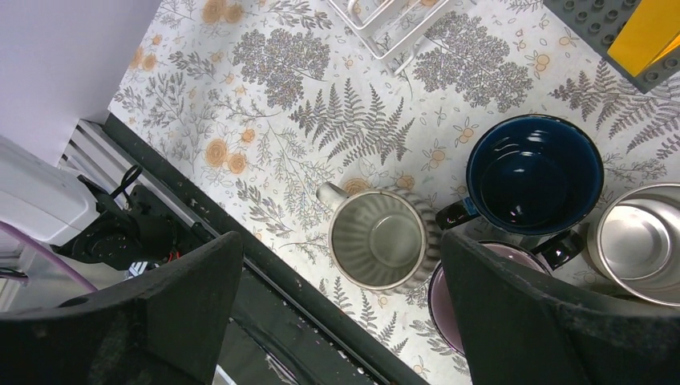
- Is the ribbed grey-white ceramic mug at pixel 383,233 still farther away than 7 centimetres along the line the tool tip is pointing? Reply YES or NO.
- YES
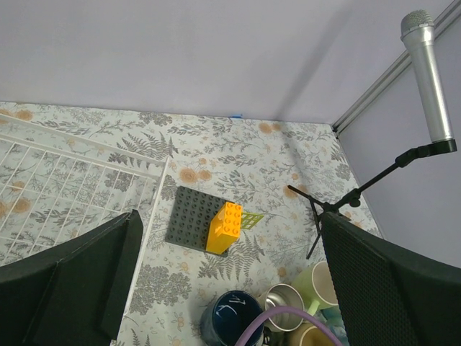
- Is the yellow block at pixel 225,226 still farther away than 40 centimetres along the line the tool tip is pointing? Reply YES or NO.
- NO
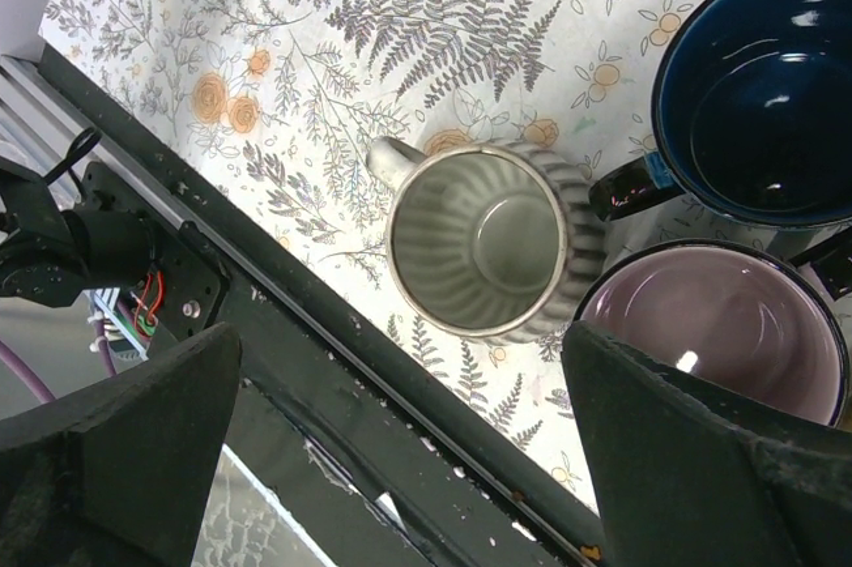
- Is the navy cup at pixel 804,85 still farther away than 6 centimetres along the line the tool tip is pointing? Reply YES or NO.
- YES
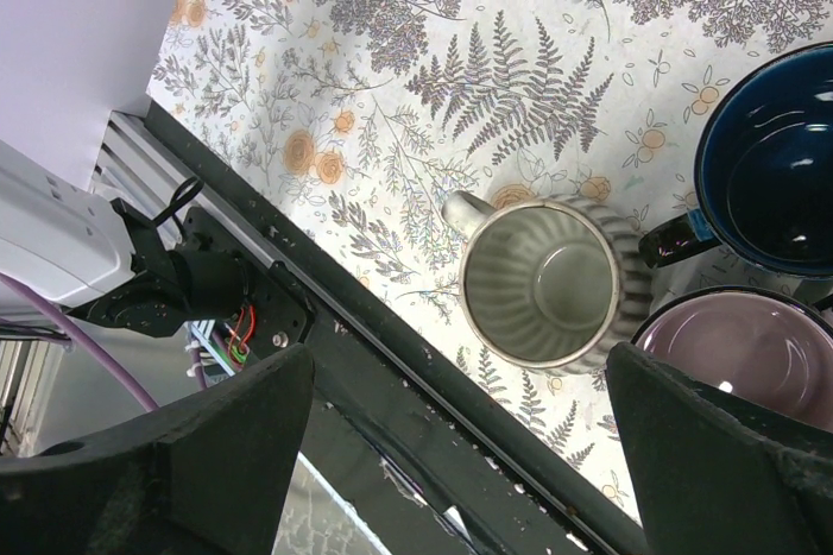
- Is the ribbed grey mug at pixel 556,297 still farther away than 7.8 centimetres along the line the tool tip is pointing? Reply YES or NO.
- YES
